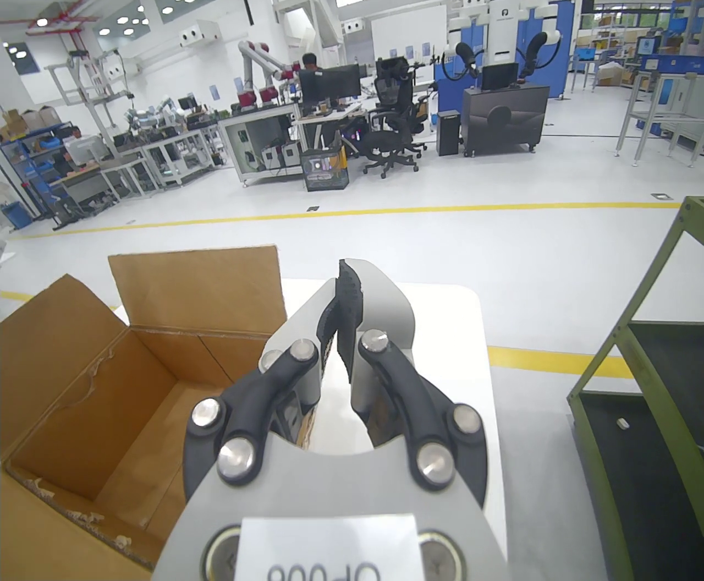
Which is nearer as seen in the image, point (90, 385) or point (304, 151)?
point (90, 385)

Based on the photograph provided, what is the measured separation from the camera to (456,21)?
2.710 m

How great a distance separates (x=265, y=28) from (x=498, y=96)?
4.804 meters

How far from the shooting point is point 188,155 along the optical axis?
4.890 meters

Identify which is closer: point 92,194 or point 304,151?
point 304,151

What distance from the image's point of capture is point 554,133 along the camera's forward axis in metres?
3.297

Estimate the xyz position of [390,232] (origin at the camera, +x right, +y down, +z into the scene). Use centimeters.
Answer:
(38.7, -39.3, 205.7)

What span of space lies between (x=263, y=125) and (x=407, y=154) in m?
1.996

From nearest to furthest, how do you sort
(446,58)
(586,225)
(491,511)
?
(491,511) → (586,225) → (446,58)

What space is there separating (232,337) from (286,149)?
358.3cm

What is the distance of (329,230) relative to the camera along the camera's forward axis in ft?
7.453

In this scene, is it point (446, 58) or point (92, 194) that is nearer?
point (446, 58)

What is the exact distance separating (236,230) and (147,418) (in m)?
2.406

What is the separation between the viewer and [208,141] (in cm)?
523.6

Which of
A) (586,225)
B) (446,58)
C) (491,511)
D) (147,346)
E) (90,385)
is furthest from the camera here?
(446,58)

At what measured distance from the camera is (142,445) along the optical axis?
429 millimetres

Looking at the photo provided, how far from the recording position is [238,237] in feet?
8.210

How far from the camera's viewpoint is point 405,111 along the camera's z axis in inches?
111.71

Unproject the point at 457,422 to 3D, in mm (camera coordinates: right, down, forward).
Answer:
(33, 39, 71)

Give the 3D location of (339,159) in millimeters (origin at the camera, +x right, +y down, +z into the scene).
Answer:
(-15, -1371, 2915)

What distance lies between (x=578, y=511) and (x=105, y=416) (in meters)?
1.164

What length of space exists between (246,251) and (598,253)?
6.619 ft

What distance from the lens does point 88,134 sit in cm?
466.8
